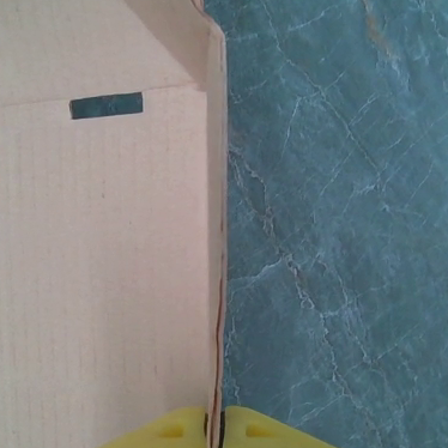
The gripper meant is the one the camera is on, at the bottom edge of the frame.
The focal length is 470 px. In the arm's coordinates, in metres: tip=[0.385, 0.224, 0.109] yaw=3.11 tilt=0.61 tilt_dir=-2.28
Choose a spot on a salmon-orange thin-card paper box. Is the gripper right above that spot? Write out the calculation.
Salmon-orange thin-card paper box: pixel (26, 260)
Where the gripper would land: (153, 377)
Offset right in the image ≈ -0.035 m
Offset up in the image ≈ 0.035 m
Image right, in the arm's axes = (cos(yaw), sin(yaw)) = (cos(3.11), sin(3.11)) = (-1.000, 0.032)
Image up, in the arm's axes = (-sin(yaw), cos(yaw)) = (-0.032, -1.000)
Move = offset right × image right + offset up × image up = -0.035 × (-1.000, 0.032) + 0.035 × (-0.032, -1.000) = (0.034, -0.036) m
New position = tip + move = (0.385, 0.224) + (0.034, -0.036) = (0.419, 0.188) m
Distance to move = √(0.034² + (-0.036)²) = 0.050 m
Lined up (within 0.02 m)? 0.050 ≥ 0.02, so no
